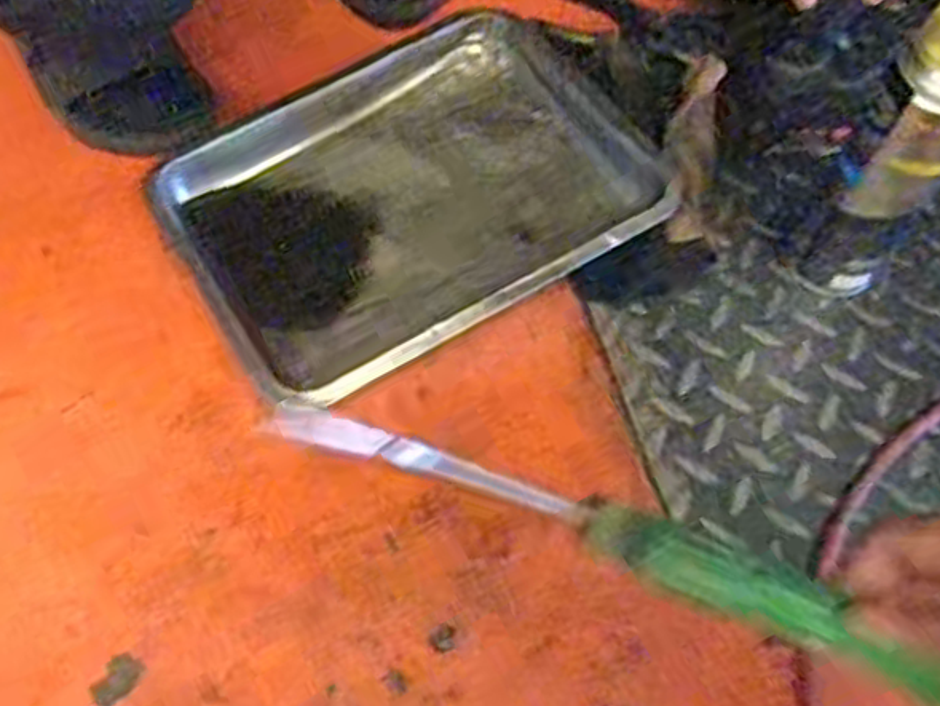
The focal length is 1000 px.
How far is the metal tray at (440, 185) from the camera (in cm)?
76.4
